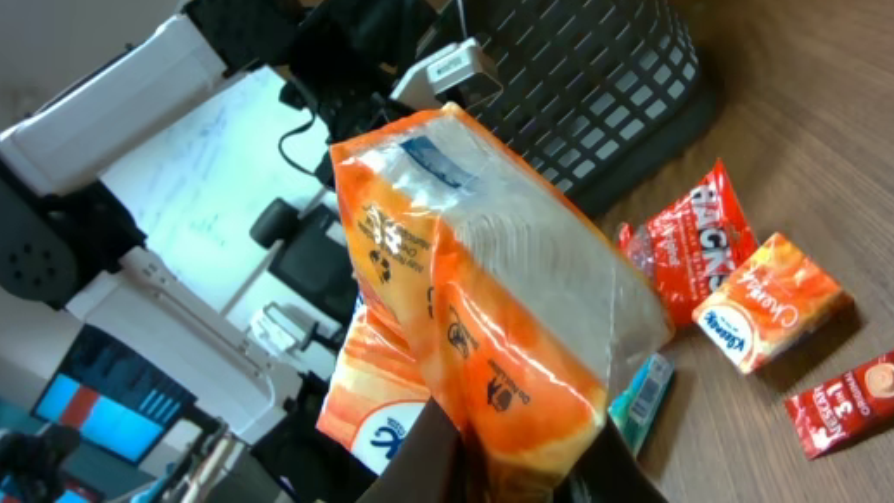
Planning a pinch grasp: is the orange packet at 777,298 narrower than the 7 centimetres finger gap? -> yes
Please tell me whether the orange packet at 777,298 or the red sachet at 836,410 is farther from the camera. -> orange packet
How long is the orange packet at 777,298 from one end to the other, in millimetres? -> 72
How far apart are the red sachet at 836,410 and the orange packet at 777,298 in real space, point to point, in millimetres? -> 66
